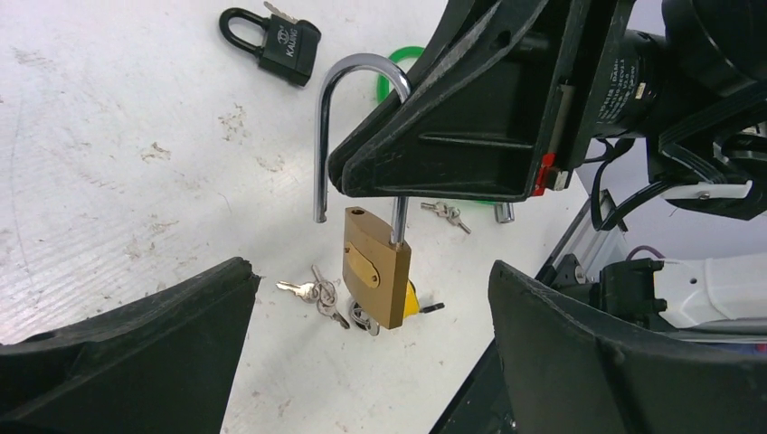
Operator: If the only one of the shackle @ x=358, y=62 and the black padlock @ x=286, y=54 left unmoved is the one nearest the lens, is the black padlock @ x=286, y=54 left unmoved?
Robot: no
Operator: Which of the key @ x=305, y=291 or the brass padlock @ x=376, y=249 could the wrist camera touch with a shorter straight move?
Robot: the brass padlock
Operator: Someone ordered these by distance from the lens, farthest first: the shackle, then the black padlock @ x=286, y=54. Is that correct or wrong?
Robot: wrong
